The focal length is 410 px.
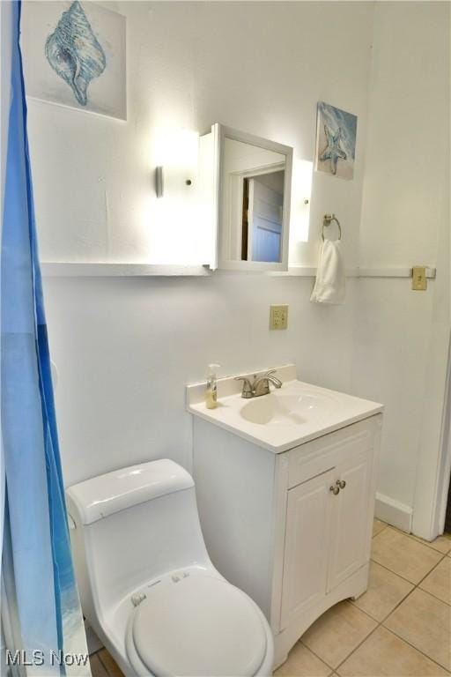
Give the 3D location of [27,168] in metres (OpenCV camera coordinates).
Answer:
(-0.34, -0.30, 0.71)

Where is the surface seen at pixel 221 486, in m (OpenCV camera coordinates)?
(-0.01, 0.53, 1.46)

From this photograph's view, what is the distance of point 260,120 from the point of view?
5.31 feet

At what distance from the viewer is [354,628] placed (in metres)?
1.52

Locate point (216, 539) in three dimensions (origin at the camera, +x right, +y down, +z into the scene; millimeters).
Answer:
(-35, 751, 1515)

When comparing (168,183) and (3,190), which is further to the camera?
(168,183)

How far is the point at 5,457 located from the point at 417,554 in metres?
1.95

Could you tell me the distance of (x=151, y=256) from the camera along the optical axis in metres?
1.38

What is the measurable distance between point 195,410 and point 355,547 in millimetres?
830

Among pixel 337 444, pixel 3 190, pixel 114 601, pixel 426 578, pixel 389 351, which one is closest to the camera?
pixel 3 190

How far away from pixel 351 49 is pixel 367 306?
4.03 ft

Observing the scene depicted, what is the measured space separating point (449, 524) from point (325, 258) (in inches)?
58.3

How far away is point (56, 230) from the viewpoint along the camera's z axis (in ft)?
3.89

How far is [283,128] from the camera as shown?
1.70 meters

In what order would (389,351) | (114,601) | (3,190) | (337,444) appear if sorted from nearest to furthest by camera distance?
(3,190), (114,601), (337,444), (389,351)

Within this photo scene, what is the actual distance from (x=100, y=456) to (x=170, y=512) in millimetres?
297

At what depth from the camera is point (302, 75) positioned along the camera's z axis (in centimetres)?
173

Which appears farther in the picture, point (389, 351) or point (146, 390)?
point (389, 351)

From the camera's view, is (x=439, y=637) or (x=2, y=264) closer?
(x=2, y=264)

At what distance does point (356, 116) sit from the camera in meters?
2.01

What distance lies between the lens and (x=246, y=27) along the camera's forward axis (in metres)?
1.52

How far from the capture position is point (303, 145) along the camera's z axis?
5.85 feet

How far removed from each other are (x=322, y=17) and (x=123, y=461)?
2.00 m
